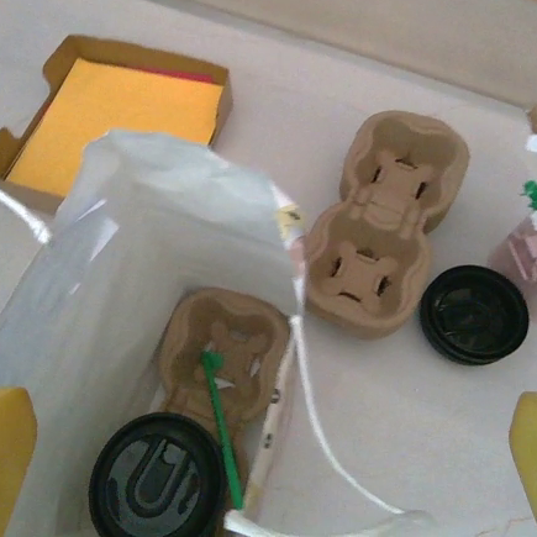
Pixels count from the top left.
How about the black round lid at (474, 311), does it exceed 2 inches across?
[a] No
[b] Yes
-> b
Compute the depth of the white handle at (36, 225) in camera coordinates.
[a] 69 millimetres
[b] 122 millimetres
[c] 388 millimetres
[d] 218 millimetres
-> d
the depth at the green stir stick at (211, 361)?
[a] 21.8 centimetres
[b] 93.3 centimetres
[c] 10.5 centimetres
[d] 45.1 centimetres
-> d
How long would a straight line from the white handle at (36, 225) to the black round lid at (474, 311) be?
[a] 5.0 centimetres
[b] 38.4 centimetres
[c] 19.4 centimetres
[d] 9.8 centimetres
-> b
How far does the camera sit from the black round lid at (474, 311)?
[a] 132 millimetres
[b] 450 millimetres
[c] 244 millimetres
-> b
